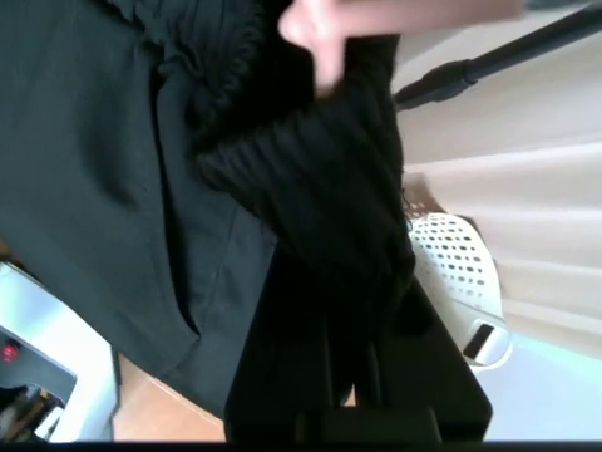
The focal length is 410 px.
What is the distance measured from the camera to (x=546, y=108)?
1.930 feet

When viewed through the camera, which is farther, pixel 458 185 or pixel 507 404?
pixel 507 404

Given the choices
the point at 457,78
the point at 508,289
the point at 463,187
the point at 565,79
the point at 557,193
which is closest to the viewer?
the point at 457,78

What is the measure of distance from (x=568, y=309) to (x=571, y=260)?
234 mm

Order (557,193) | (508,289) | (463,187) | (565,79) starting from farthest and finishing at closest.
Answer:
(508,289) > (463,187) > (557,193) > (565,79)

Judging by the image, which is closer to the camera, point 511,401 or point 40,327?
point 40,327

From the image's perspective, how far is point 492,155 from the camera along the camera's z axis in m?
0.71

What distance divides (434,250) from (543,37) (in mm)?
1004

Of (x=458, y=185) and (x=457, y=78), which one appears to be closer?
(x=457, y=78)

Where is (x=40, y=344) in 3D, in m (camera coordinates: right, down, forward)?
(-0.493, 0.224, 0.751)

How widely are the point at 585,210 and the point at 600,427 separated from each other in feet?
2.14

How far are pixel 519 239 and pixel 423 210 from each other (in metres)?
0.28

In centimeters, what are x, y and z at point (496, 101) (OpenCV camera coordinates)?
(32.0, -20.5, 66.0)

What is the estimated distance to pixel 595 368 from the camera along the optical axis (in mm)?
1083

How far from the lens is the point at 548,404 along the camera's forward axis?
110.9cm

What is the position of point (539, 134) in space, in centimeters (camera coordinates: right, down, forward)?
(36.9, -14.1, 62.0)

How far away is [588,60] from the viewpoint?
20.15 inches

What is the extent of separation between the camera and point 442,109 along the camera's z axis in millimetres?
782

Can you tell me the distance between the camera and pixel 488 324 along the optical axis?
109.9 centimetres

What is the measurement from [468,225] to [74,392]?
3.198 ft

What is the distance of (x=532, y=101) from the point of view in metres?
0.60

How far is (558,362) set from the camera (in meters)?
1.17

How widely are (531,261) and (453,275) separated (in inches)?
10.74
